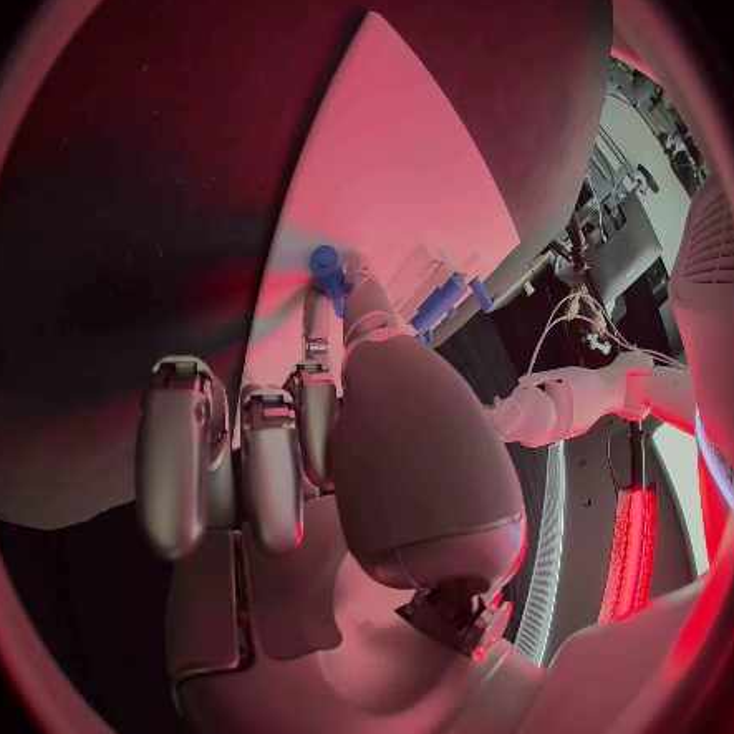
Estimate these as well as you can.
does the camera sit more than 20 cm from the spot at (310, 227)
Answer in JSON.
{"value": false}
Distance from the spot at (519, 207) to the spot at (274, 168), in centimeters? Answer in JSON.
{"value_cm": 26.6}
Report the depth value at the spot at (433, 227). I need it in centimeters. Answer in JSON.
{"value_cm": 14.2}
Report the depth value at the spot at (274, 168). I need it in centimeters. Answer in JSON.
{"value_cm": 6.1}
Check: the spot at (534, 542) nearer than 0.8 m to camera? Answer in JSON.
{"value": false}
